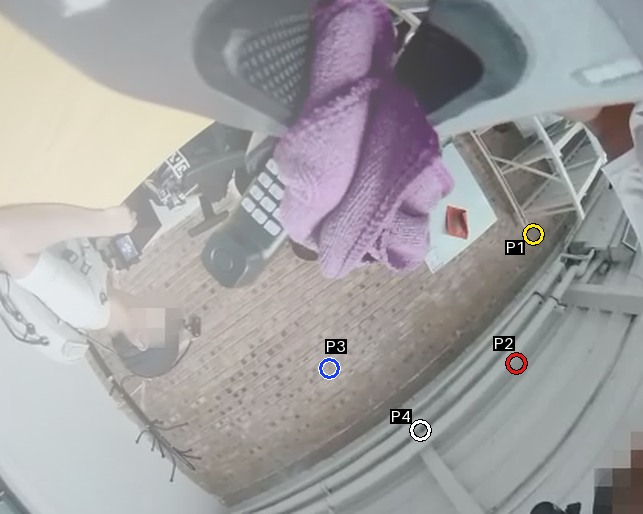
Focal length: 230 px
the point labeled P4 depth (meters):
1.4
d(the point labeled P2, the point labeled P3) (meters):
1.6
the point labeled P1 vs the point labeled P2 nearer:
point labeled P2
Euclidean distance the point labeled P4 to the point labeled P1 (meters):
2.1
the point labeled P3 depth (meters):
1.6
